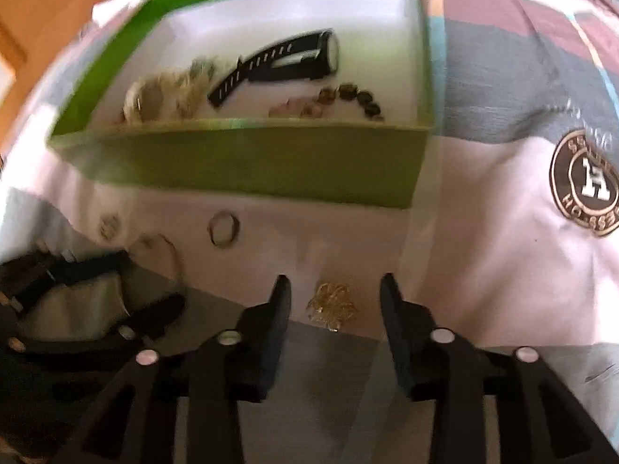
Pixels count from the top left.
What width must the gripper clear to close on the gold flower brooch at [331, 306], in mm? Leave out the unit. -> 24
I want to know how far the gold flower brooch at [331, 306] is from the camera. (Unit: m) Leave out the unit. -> 0.143
